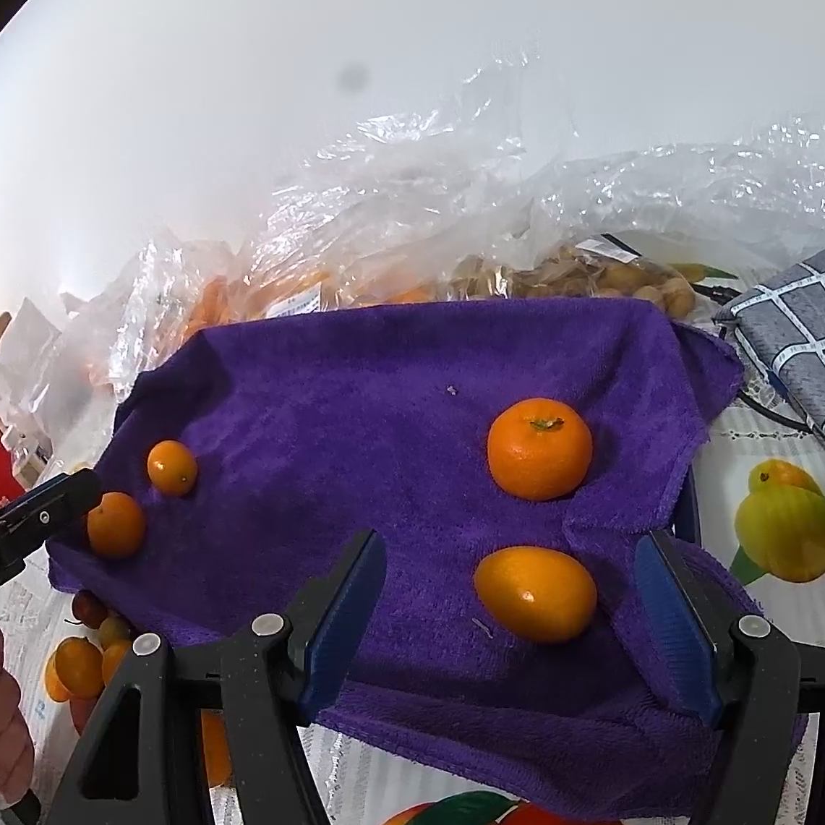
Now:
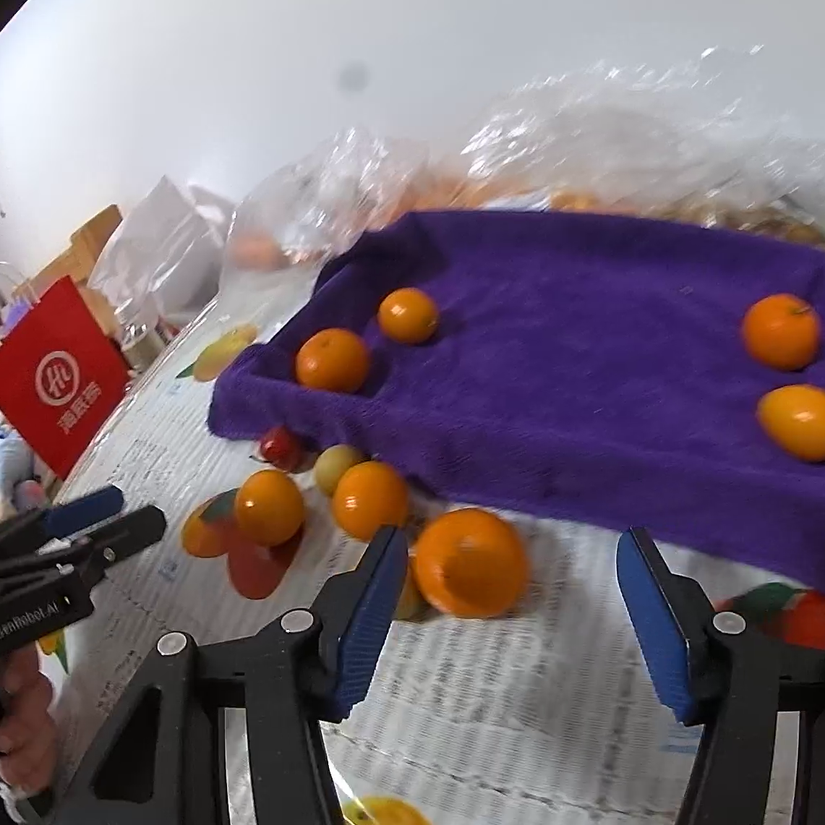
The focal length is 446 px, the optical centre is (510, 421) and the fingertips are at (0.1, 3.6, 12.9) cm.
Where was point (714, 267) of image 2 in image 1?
[490, 351]
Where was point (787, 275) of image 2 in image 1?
[583, 345]
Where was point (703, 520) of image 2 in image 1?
[388, 727]
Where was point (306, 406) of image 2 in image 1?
[90, 577]
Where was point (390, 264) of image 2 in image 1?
[174, 400]
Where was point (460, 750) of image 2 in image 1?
out of view
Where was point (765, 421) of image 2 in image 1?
[484, 596]
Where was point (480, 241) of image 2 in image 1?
[256, 357]
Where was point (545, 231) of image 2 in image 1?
[312, 338]
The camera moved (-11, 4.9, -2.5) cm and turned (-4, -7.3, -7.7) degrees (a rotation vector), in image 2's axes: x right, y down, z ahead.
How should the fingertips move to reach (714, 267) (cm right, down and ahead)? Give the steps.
Same point in image 1: (490, 351)
Lens distortion: too large to triangulate
Depth ≈ 26.3 cm
Right of the camera ≈ 13.6 cm
Down from the camera ≈ -10.3 cm
From the fingertips = (right, down, depth) − fingertips = (13.6, -10.3, 26.3) − (0.1, 3.6, 12.9) = (13.5, -13.9, 13.4) cm
Between the fingers? no
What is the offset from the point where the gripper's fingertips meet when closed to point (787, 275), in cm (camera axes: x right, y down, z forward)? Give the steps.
Same point in image 1: (583, 345)
Lens distortion: too large to triangulate
Depth ≈ 24.0 cm
Right of the camera ≈ 18.1 cm
Down from the camera ≈ -9.6 cm
From the fingertips = (right, down, depth) − fingertips = (18.1, -9.6, 24.0) − (0.1, 3.6, 12.9) = (18.0, -13.2, 11.1) cm
Between the fingers? no
